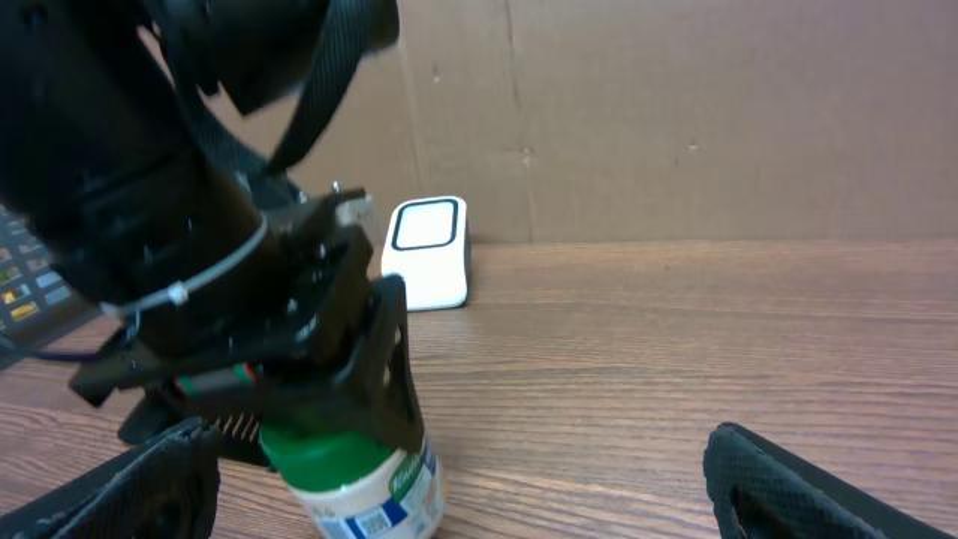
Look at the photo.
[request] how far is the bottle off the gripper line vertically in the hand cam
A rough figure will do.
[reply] Down 10cm
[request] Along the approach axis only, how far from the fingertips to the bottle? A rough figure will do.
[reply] ~8cm
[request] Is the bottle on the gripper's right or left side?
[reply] Left
